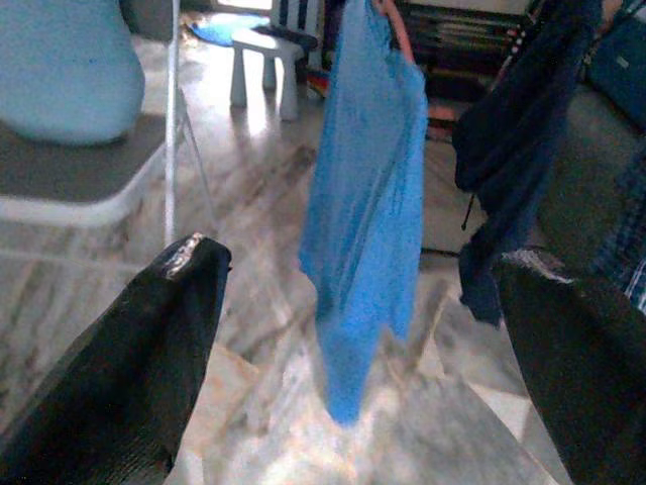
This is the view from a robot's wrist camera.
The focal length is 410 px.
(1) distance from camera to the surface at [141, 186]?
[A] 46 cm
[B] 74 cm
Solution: [B] 74 cm
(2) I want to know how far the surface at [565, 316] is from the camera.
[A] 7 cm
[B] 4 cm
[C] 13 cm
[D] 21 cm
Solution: [A] 7 cm
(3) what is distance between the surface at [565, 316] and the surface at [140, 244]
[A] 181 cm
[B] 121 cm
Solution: [B] 121 cm
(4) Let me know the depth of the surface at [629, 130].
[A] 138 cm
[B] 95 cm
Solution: [B] 95 cm
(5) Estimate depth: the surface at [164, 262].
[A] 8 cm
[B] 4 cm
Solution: [A] 8 cm
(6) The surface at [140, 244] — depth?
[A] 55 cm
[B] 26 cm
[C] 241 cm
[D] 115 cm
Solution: [D] 115 cm
